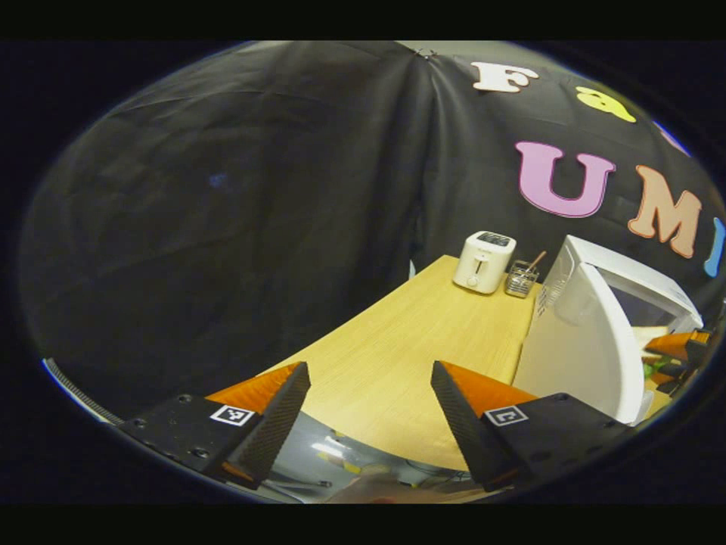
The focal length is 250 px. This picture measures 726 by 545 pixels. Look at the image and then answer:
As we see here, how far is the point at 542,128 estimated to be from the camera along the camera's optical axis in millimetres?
432

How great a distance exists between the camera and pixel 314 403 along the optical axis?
0.951 ft

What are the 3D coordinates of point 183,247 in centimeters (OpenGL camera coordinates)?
(-31.8, 5.2, -33.9)

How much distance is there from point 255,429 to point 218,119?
0.473 metres

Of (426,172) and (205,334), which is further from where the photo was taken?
(426,172)

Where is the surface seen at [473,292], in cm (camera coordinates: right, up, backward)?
(29.3, -6.0, -59.0)

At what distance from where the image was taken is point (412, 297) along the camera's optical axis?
560mm

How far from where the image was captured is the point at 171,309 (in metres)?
0.351

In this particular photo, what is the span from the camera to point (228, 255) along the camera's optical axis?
414 mm

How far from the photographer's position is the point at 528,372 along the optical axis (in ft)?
0.893

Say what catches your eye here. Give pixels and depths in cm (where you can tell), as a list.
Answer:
- white toaster (485, 262): 53.1 cm
- small wire holder (519, 278)
- open door (581, 341)
- microwave (634, 281)

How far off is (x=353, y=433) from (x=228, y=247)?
1.345 feet

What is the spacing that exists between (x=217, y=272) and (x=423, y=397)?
1.441 ft

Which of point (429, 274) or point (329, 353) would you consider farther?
point (429, 274)

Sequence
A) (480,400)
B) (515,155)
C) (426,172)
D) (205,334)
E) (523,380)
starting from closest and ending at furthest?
(480,400), (523,380), (205,334), (515,155), (426,172)

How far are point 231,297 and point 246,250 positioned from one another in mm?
116

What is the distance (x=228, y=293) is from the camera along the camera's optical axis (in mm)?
440

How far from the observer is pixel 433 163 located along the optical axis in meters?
0.690
